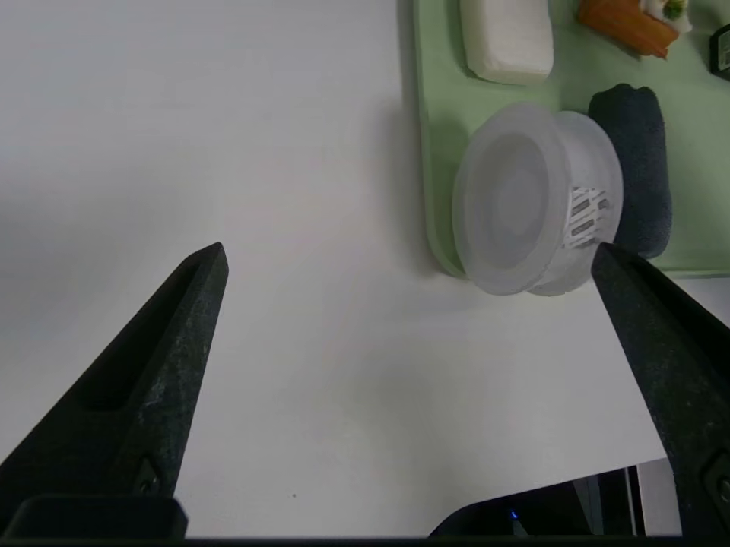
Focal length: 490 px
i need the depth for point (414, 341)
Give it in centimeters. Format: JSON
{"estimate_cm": 31.1}
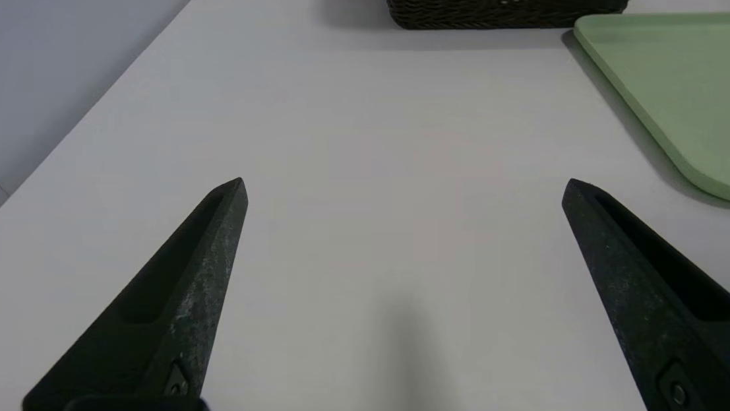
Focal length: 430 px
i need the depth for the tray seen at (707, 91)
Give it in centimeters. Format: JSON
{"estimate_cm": 31.7}
